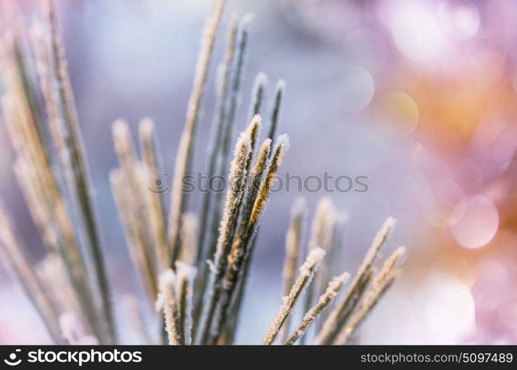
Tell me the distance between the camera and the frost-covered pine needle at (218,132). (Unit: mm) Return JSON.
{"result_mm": 108}
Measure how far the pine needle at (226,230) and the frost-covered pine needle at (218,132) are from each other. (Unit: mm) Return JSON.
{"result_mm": 19}
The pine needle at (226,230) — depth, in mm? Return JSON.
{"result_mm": 94}
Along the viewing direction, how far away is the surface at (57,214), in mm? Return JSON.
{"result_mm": 117}
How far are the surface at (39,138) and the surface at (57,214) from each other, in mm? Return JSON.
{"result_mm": 13}
